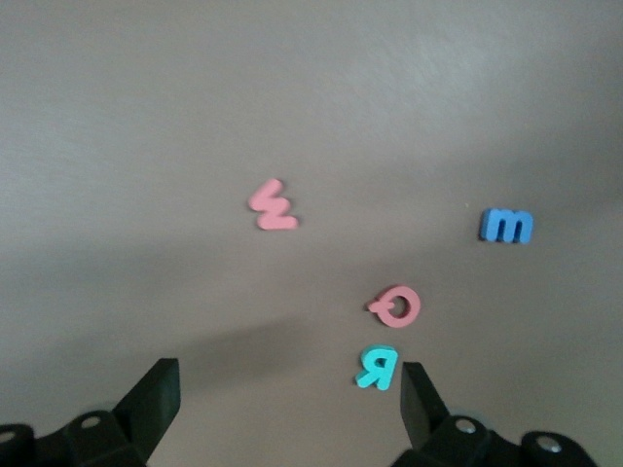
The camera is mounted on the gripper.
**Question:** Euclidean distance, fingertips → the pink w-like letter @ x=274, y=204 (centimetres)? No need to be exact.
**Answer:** 13

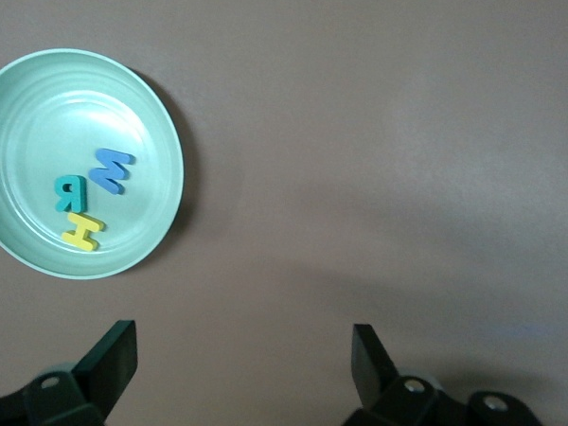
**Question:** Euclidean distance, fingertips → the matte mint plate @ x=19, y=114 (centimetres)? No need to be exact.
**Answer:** 31

